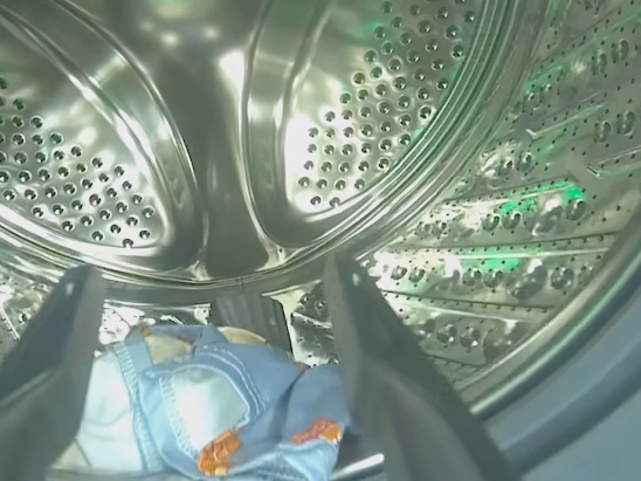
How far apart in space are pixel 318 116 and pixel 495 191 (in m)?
0.140

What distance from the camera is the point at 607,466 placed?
0.174 m

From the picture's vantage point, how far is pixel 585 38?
1.247ft

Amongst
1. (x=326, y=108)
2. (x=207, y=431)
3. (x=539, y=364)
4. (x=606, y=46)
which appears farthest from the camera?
(x=326, y=108)

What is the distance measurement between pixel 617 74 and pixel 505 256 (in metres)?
0.129

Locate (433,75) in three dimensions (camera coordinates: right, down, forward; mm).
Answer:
(85, -126, 451)

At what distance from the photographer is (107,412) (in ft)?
0.849

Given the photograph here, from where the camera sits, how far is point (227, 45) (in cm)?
39.7

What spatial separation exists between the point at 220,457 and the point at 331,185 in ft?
0.903

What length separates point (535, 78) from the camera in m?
0.422

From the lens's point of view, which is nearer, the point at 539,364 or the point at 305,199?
the point at 539,364

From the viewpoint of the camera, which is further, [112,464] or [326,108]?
[326,108]

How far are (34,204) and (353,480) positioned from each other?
1.081 ft

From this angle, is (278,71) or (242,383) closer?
(242,383)

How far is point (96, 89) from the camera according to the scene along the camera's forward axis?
397mm

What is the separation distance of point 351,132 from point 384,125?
0.027 meters

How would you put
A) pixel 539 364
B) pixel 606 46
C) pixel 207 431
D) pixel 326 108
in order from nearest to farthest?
pixel 539 364
pixel 207 431
pixel 606 46
pixel 326 108

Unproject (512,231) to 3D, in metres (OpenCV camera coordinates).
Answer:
(0.128, -0.006, 0.411)

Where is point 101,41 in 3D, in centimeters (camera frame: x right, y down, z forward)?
(-15.3, -14.0, 38.1)

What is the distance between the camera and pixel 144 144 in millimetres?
422

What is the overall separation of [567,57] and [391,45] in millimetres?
118

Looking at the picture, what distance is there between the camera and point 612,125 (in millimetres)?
362

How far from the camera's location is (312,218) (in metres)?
0.484
